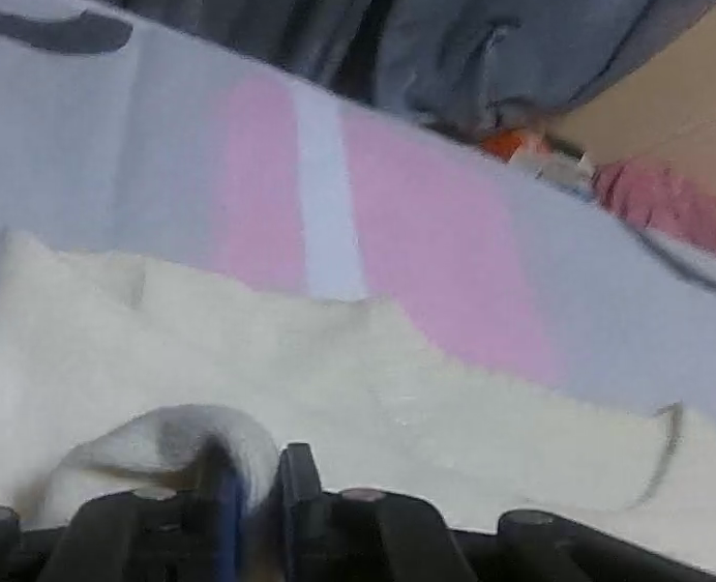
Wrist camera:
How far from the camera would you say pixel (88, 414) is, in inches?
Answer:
about 7.7 inches
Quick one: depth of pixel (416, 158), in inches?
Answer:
about 15.1 inches
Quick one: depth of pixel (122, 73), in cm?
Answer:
about 31.9 centimetres
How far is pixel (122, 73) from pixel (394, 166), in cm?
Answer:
about 13.6 centimetres
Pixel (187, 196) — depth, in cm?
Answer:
about 28.4 centimetres
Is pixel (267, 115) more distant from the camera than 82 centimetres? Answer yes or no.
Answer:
no
